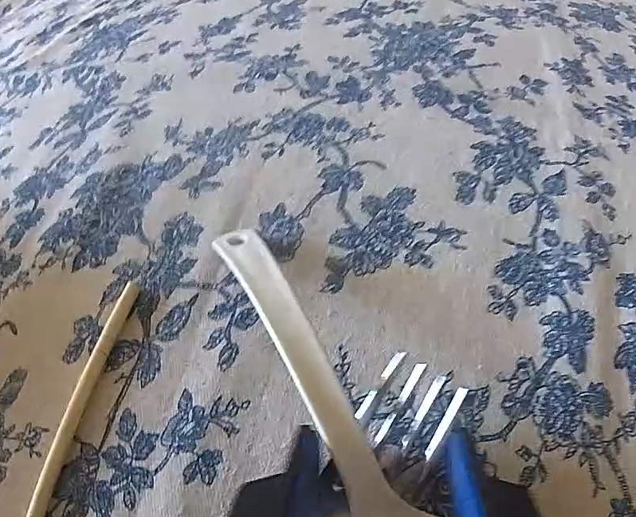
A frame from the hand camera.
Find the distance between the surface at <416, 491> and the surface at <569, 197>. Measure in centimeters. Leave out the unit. 14
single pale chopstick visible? yep
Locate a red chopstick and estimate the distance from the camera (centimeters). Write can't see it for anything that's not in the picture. can't see it
